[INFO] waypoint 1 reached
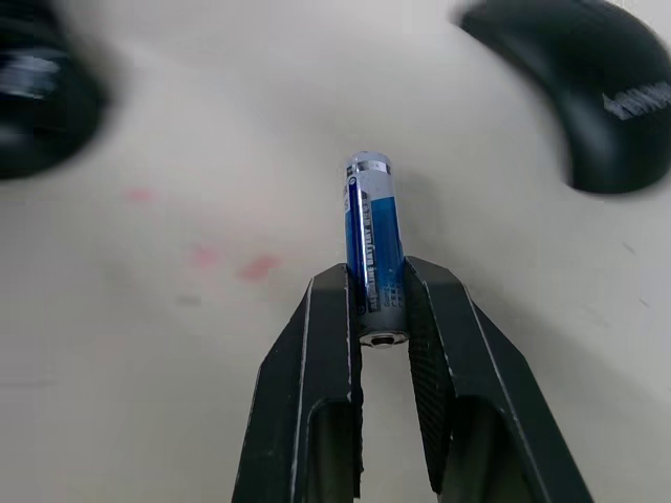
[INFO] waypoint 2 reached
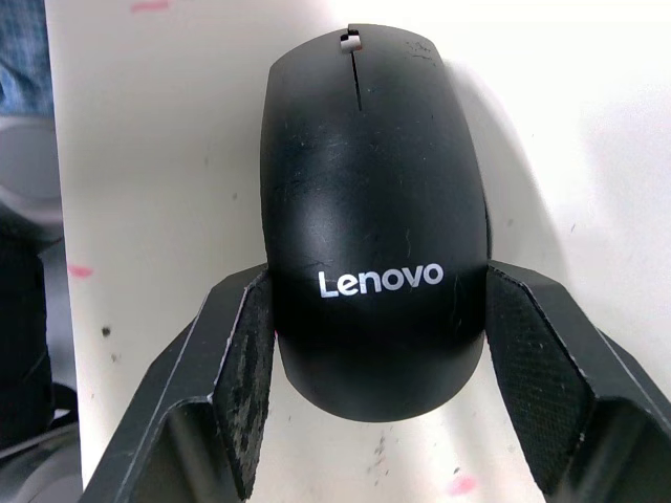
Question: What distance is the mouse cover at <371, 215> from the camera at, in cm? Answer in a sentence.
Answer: From the lens, the mouse cover at <371, 215> is about 8.6 centimeters away.

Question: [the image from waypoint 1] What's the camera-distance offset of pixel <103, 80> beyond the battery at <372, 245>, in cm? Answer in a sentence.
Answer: Compared with the battery at <372, 245>, pixel <103, 80> is farther from the lens by 7.6 centimeters.

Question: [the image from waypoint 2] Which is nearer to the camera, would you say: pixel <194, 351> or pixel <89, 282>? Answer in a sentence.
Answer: Checking pixel <194, 351> against pixel <89, 282>, the one with less depth is pixel <194, 351>.

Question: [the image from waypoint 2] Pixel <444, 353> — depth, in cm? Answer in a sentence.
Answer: Seen from the camera, pixel <444, 353> lies at a depth of 8.7 centimeters.

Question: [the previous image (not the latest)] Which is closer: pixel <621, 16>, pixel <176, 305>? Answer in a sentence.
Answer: From the camera's viewpoint, the closer of pixel <621, 16> and pixel <176, 305> is pixel <176, 305>.

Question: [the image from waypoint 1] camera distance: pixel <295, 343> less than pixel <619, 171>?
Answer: Yes.

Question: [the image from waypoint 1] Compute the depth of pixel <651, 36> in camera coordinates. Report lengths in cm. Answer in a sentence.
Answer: Pixel <651, 36> has a depth from the camera of 15.4 centimeters.

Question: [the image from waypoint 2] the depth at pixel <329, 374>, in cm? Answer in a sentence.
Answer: The distance from the camera to pixel <329, 374> is 8.8 centimeters.

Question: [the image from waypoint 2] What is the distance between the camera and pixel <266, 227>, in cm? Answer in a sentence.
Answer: Seen from the camera, pixel <266, 227> lies at a depth of 9.6 centimeters.

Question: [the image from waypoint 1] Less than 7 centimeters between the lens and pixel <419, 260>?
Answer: No.

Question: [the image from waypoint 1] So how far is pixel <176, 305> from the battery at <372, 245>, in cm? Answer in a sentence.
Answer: The actual distance between pixel <176, 305> and the battery at <372, 245> is close to 6.9 centimeters.

